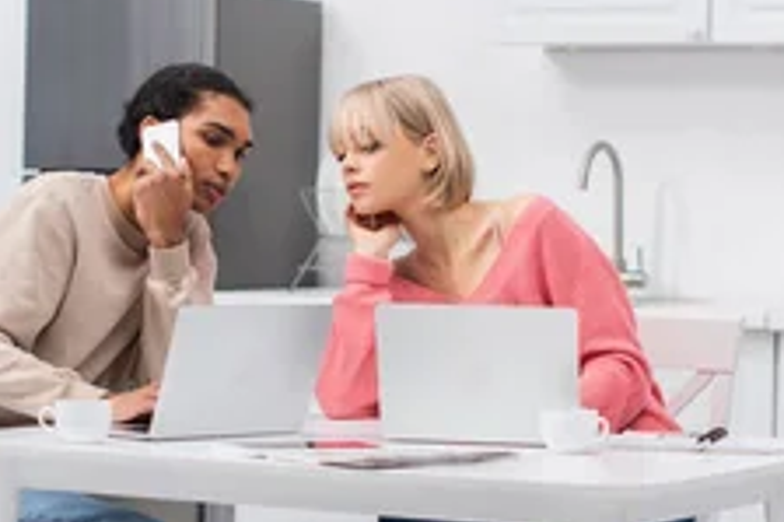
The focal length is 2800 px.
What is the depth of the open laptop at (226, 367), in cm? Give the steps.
Opposite edges: (146, 434), (328, 301)
True size ≈ 29.1 cm
Size in the image = √((328 − 146)² + (434 − 301)²) = 225 px
Depth = focal length × true size / size in the image = 2800 × 29.1 / 225 = 362.1 cm
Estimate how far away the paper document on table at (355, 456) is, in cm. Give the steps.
Opposite edges: (227, 445), (517, 452)
True size ≈ 35.7 cm
Size in the image = √((517 − 227)² + (452 − 445)²) = 290 px
Depth = focal length × true size / size in the image = 2800 × 35.7 / 290 = 344.7 cm
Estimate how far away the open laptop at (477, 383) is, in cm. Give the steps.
Opposite edges: (376, 374), (578, 374)
True size ≈ 25.6 cm
Size in the image = 578 − 376 = 202 px
Depth = focal length × true size / size in the image = 2800 × 25.6 / 202 = 354.9 cm
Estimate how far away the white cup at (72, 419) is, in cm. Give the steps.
Opposite edges: (41, 419), (111, 419)
True size ≈ 8.9 cm
Size in the image = 111 − 41 = 70 px
Depth = focal length × true size / size in the image = 2800 × 8.9 / 70 = 356.0 cm
